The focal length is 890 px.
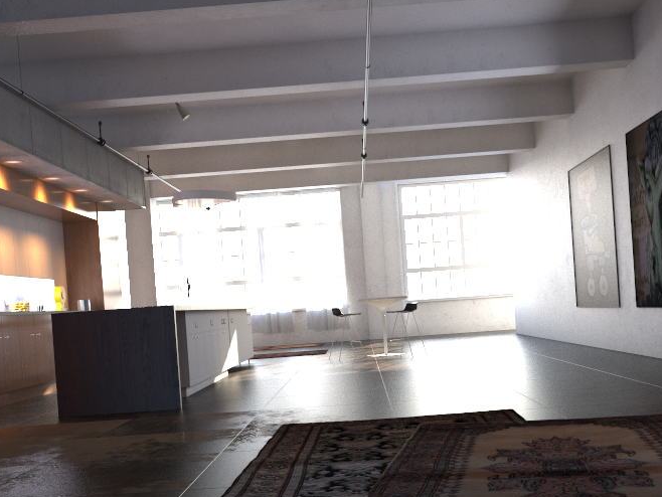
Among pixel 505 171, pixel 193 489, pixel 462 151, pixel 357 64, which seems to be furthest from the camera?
pixel 505 171

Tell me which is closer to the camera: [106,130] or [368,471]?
[368,471]

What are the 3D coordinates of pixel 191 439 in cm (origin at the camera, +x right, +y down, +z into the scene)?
(-96, 131, 603)

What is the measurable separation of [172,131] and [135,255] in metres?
6.17

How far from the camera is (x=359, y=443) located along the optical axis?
520 centimetres

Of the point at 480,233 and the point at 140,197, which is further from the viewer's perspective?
the point at 480,233

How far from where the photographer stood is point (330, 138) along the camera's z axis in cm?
1646

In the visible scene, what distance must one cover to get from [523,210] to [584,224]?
15.2ft

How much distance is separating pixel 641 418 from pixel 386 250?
54.2ft

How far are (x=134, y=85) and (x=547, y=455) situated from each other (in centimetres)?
779

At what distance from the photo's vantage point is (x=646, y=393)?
22.3ft

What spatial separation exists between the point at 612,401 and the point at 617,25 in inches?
223

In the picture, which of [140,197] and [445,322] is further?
[445,322]

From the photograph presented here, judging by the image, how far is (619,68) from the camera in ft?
36.5

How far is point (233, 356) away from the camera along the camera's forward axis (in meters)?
12.6

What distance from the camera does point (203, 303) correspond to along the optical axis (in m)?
21.8

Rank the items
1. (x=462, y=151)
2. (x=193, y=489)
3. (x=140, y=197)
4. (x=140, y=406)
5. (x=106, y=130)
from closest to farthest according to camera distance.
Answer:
1. (x=193, y=489)
2. (x=140, y=406)
3. (x=106, y=130)
4. (x=140, y=197)
5. (x=462, y=151)

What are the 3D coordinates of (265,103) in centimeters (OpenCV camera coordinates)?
(-99, -217, 1357)

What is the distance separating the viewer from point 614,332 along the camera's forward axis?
38.9ft

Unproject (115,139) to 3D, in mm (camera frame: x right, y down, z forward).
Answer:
(-3261, -1637, 13637)

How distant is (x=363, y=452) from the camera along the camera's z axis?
488cm

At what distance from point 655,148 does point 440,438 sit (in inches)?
237

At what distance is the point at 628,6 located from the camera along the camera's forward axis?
10209 mm
